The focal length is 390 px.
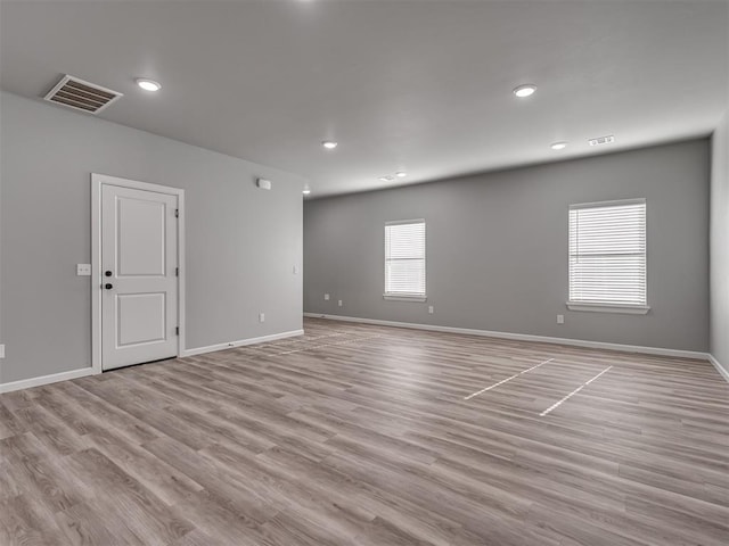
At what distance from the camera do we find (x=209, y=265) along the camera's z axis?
5281mm

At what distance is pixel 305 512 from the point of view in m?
1.78

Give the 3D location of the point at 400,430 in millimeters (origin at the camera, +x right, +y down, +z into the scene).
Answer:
(248, 1090, 2695)

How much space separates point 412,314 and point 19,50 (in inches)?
251

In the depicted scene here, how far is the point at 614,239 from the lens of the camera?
5.48 meters

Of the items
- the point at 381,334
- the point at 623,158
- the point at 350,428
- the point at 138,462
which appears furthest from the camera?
the point at 381,334

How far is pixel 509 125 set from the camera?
14.5 feet

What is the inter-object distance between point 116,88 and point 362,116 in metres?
2.29

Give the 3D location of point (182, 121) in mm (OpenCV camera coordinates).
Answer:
(-1984, -1661, 4262)

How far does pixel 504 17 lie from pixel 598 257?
13.8 feet

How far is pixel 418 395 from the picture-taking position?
11.3 ft

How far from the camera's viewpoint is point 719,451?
239 cm

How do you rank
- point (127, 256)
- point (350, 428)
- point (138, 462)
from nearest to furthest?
point (138, 462)
point (350, 428)
point (127, 256)

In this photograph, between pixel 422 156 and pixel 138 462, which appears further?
pixel 422 156

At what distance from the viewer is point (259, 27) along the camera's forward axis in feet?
8.61

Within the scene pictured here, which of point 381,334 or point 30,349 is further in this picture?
point 381,334

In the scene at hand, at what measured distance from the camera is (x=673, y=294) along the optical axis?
16.7 ft

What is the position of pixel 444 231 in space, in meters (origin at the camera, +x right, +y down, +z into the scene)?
(1.48, -0.76, 7.17)

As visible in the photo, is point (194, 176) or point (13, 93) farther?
point (194, 176)

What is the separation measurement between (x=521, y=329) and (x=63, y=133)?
6.48 m

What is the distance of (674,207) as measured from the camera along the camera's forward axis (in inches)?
199

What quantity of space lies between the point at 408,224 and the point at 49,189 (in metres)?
5.53

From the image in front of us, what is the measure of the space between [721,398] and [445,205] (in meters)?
4.72
